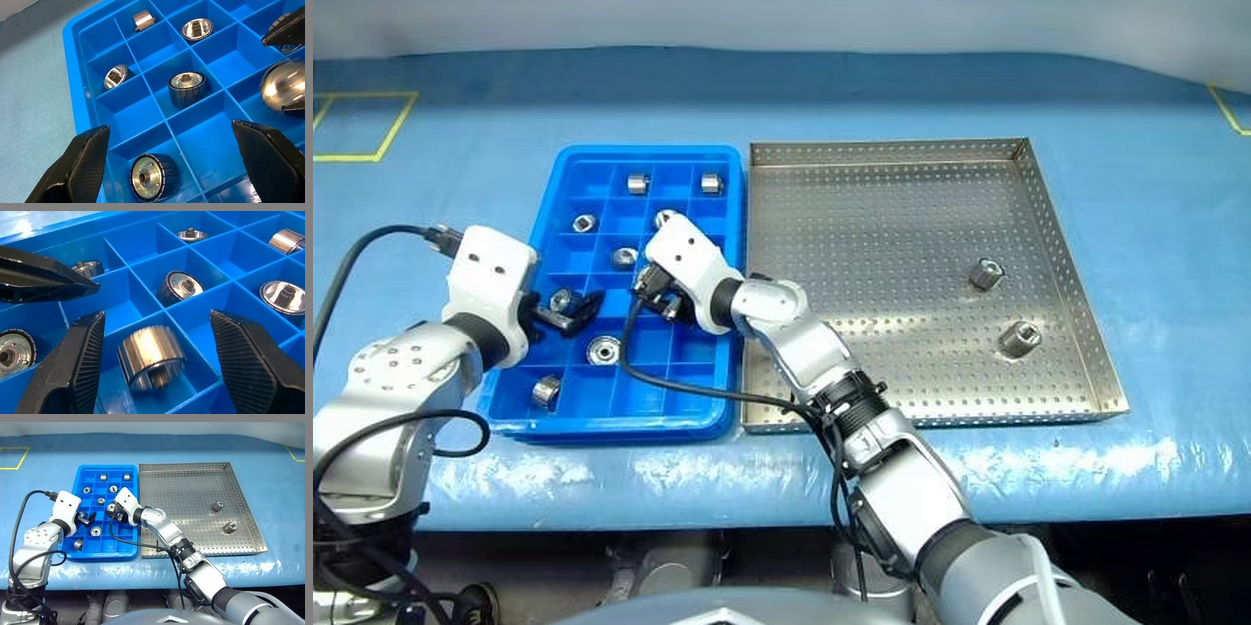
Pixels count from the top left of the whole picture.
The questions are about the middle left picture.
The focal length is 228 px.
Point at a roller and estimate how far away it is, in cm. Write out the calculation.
Pixel: (151, 358)
Edges: (122, 370), (180, 346)
Size in pixels = √((180 - 122)² + (370 - 346)²) = 63 px
Actual size ≈ 3.7 cm
Distance = focal length · actual size / size in pixels = 228 · 3.7 / 63 = 13.4 cm
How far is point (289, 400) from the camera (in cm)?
5.8
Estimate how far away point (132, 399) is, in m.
0.145
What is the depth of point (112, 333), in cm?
14.1
